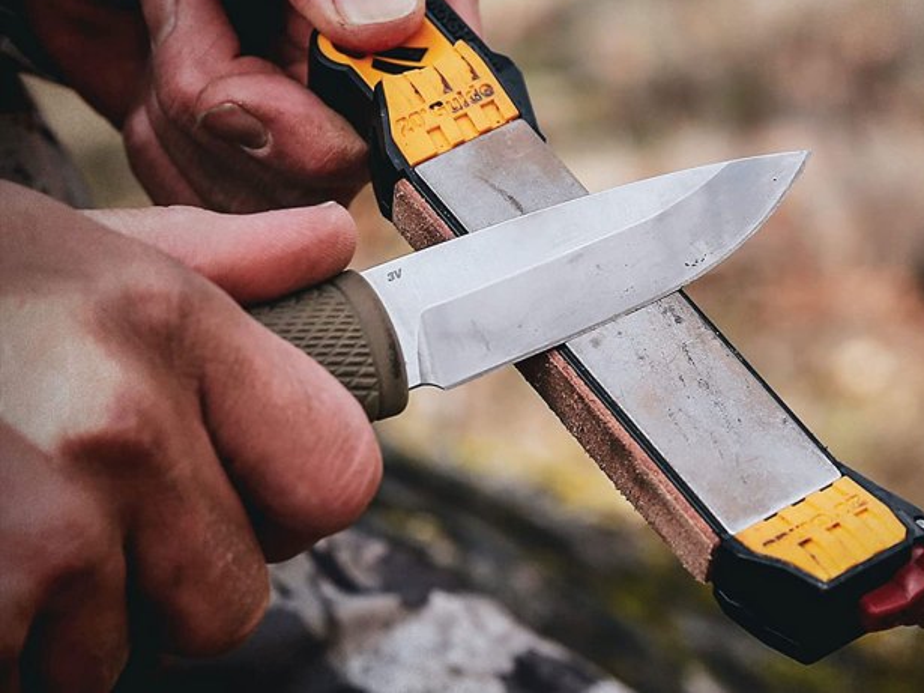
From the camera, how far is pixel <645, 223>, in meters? Around 0.365 m
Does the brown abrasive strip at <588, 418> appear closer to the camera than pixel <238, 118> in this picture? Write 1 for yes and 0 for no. 1
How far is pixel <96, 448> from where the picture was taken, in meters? Around 0.290 m
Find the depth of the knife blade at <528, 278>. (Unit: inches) Around 13.8 in
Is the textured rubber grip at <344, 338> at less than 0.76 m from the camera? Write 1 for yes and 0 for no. 1
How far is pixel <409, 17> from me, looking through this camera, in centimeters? Around 41.2 cm
